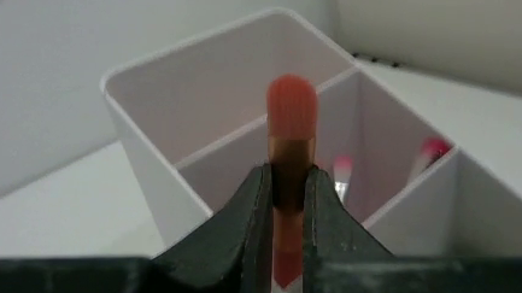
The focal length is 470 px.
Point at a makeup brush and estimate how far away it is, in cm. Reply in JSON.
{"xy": [291, 97], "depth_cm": 13.4}
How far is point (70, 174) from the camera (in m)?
0.38
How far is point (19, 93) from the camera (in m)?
0.35
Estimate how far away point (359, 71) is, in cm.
20.6
